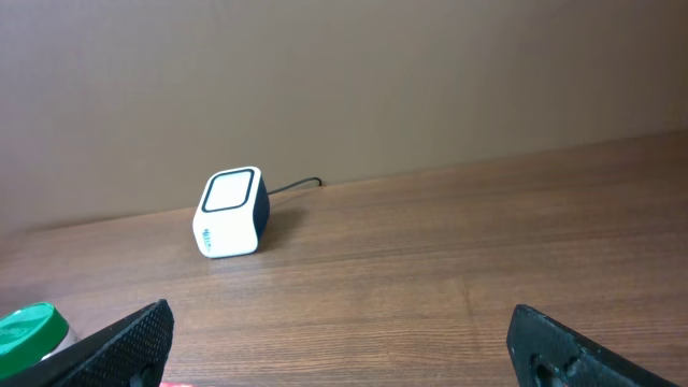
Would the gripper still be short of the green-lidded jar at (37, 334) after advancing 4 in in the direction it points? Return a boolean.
true
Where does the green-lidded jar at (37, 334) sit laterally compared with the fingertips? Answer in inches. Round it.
10 in to the left or so.
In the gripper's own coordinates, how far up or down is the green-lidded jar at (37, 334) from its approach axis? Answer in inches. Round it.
You'd move 6 in down.
